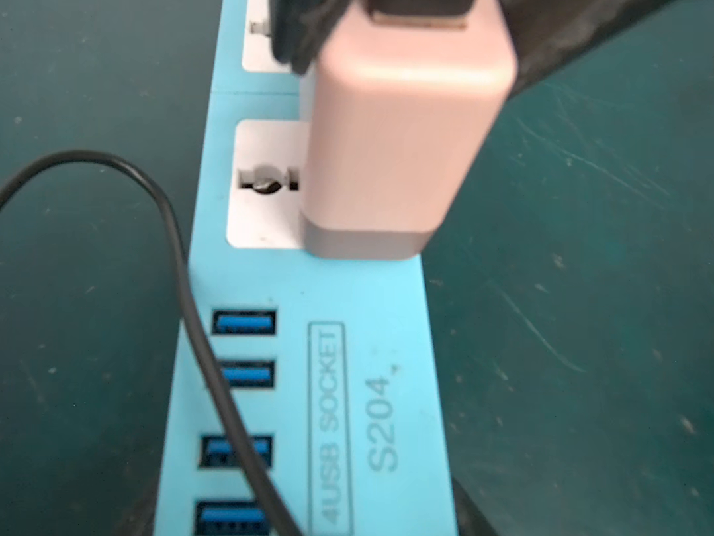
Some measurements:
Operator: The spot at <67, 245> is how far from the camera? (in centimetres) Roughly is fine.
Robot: 11 cm
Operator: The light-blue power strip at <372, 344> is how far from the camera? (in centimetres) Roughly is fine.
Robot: 8 cm
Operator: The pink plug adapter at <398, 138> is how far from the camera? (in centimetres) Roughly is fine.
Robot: 6 cm
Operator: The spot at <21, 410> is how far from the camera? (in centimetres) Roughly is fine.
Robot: 9 cm
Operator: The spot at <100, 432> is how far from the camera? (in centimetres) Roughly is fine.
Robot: 9 cm
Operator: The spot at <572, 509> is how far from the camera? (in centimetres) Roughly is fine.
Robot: 10 cm
